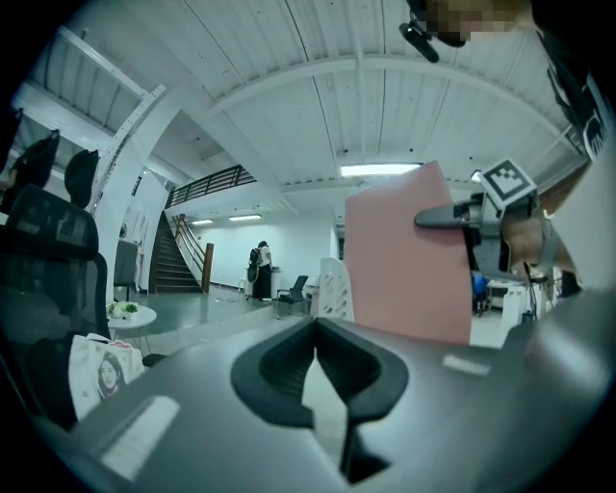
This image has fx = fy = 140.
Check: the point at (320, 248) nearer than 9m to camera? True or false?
true
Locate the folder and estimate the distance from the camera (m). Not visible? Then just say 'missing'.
(404, 260), 0.21m
